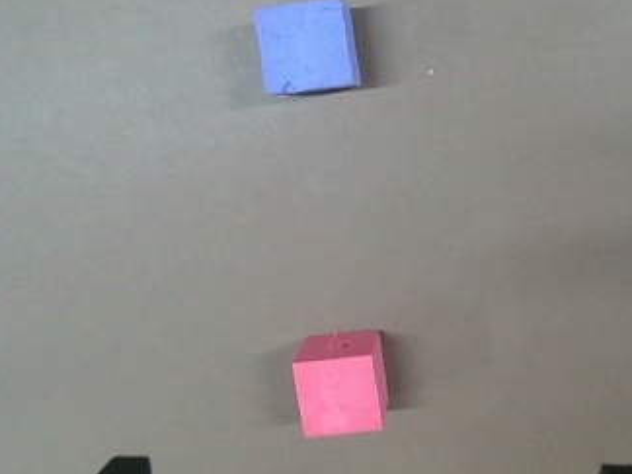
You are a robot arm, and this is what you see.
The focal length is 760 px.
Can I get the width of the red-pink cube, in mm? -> 64
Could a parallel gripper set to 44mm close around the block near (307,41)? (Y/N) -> N
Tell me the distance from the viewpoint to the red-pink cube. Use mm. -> 554
